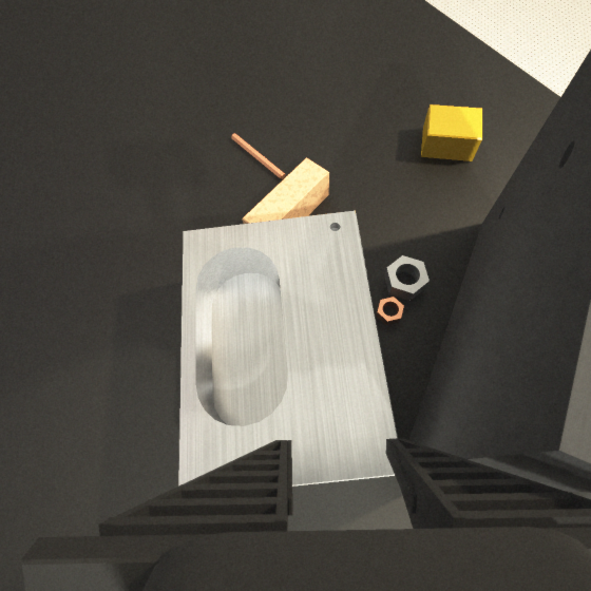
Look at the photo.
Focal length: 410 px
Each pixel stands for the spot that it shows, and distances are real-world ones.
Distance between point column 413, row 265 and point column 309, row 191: 91 mm
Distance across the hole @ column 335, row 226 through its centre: 6 mm
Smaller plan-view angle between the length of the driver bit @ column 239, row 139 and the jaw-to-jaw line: 48 deg
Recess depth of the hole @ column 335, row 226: 6 mm
